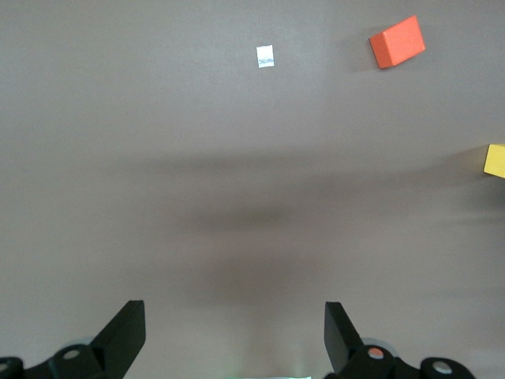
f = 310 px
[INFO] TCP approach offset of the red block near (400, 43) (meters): 0.283
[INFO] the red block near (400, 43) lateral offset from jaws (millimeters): 214 right
